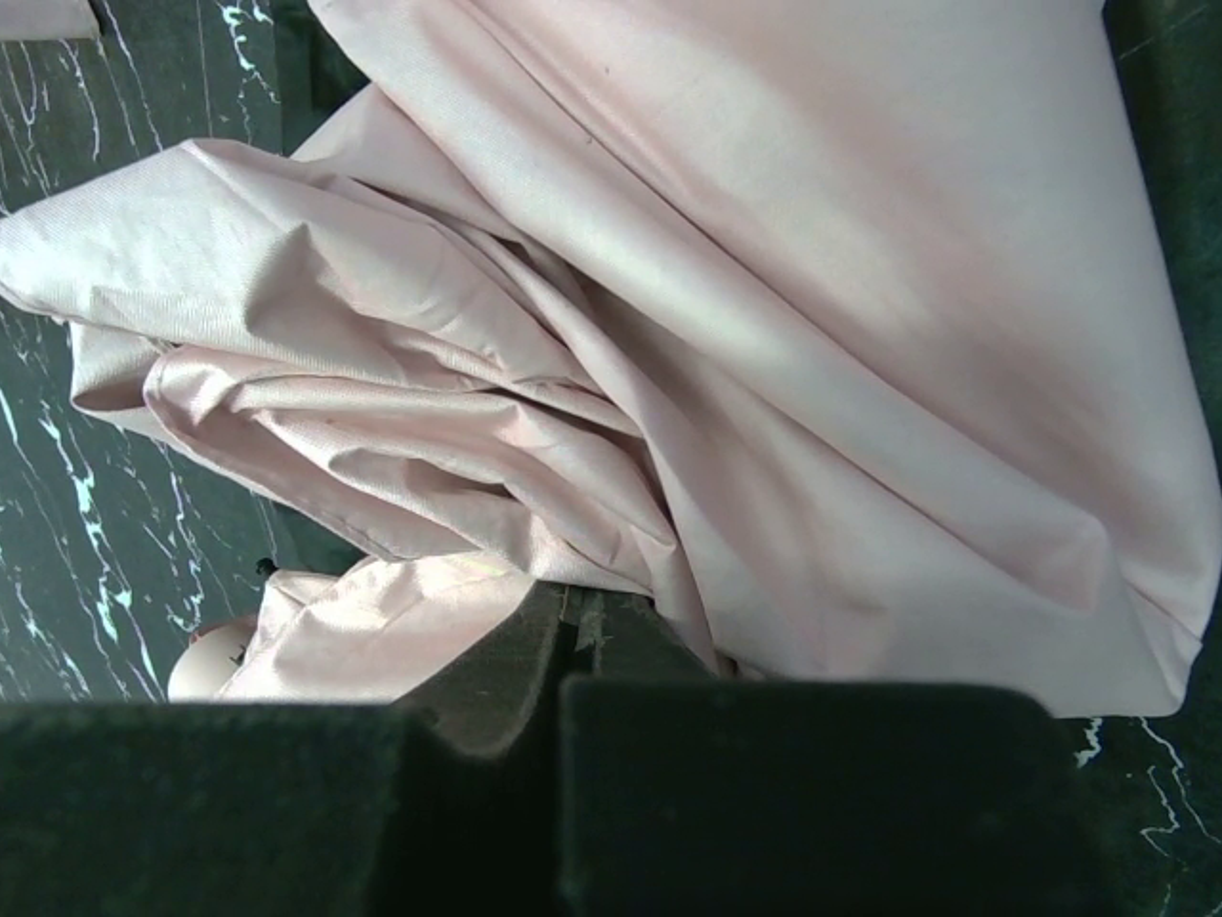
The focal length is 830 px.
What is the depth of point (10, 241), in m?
0.12
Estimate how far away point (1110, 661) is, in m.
0.10
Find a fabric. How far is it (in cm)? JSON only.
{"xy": [678, 316], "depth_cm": 10.4}
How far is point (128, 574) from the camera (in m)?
0.31
